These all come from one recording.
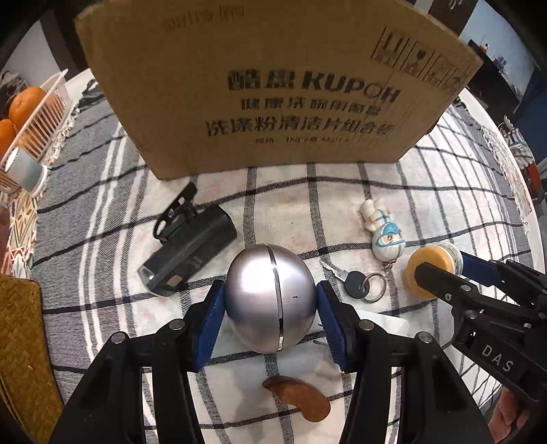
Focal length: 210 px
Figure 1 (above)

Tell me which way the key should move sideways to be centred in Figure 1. left
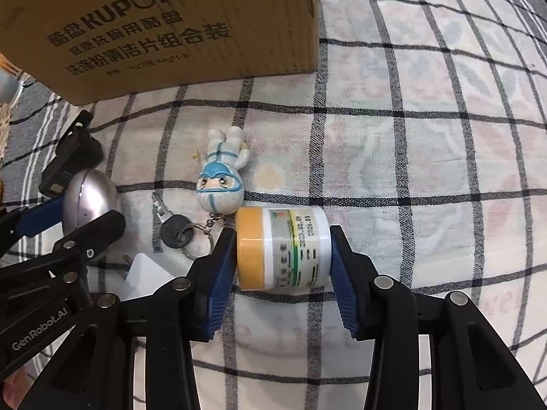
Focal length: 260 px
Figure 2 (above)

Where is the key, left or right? left
